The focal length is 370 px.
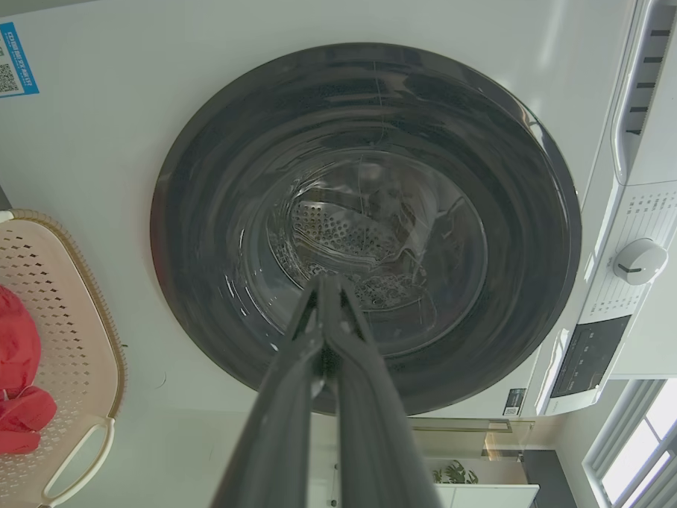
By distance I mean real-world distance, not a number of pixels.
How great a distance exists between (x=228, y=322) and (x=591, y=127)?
472 mm

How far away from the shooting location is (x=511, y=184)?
37.0cm

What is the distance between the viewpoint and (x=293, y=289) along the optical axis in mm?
521

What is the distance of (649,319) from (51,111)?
2.586ft

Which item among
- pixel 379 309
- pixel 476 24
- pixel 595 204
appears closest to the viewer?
pixel 476 24

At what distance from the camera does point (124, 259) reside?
46.9cm

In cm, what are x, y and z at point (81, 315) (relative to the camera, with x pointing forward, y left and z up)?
(43.8, 32.6, -7.8)

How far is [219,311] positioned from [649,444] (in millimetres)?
2286

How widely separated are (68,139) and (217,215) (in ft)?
0.61

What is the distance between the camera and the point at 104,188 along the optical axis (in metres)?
0.42

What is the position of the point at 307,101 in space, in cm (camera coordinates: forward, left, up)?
(35.1, 2.9, 14.4)

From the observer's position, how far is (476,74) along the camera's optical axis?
0.33m

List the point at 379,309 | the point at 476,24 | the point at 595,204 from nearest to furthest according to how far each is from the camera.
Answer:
the point at 476,24 → the point at 595,204 → the point at 379,309

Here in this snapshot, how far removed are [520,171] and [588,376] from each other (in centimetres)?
38.8

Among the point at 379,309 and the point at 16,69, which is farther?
the point at 379,309

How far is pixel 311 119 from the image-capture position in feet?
1.20

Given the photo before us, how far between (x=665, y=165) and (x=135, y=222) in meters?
0.60

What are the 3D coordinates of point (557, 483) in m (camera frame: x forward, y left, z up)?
(2.334, -1.464, -1.531)

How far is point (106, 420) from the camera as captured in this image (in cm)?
45.1

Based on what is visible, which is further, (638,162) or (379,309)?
(379,309)

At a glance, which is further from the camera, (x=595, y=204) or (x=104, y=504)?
(x=104, y=504)

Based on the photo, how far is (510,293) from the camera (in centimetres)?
42.8

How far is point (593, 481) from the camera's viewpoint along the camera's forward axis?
2096 millimetres
